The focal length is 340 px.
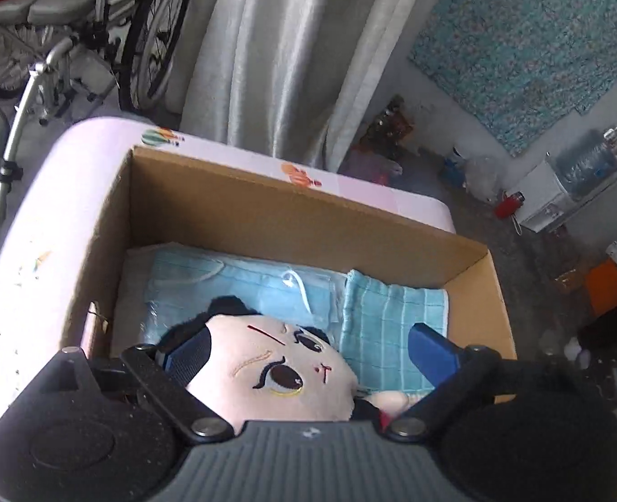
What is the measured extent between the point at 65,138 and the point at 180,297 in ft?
0.836

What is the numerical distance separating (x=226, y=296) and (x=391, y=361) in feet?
0.605

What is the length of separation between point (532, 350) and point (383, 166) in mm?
1066

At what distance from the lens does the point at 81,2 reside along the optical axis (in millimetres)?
391

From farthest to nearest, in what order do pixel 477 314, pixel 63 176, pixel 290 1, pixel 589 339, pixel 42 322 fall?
1. pixel 589 339
2. pixel 290 1
3. pixel 477 314
4. pixel 63 176
5. pixel 42 322

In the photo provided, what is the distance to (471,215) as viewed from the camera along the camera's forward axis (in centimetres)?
149.8

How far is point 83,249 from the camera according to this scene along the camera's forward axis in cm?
26.1

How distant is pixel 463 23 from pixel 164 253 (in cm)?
138.6

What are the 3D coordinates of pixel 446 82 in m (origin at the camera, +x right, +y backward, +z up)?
(0.615, -1.282, 0.745)

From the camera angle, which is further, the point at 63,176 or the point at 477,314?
the point at 477,314

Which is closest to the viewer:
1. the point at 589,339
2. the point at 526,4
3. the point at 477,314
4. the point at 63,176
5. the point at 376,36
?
the point at 63,176

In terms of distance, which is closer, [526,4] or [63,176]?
[63,176]

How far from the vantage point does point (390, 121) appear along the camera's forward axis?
4.566 ft

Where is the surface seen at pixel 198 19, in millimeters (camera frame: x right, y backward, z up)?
(-311, -751, 649)

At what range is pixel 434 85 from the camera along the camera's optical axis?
1.298 m

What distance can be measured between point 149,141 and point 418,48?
122.7 cm

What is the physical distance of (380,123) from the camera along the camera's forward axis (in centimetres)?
139.5

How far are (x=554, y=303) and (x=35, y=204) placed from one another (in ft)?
6.926

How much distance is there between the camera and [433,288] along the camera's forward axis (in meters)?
0.399

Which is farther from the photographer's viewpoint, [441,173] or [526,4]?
[441,173]

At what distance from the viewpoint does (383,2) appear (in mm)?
507

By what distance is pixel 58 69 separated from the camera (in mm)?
406

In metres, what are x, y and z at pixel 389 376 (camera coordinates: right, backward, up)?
(0.084, -0.328, -0.130)
